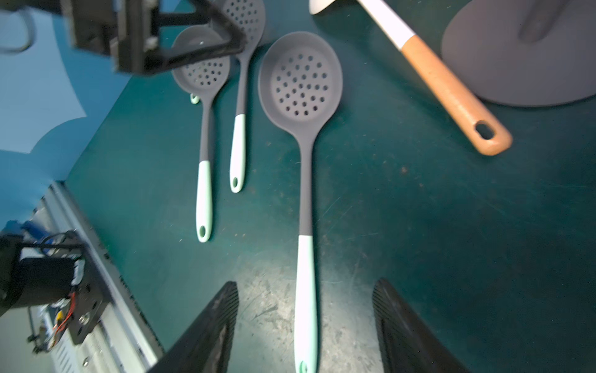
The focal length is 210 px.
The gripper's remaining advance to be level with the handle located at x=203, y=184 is 7.4 in.
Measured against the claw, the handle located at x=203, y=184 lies left.
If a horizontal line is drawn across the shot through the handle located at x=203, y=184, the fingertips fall below it.
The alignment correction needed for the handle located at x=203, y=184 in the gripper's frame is 5.2 in to the left and 2.0 in down.
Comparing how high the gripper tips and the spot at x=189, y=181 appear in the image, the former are lower.
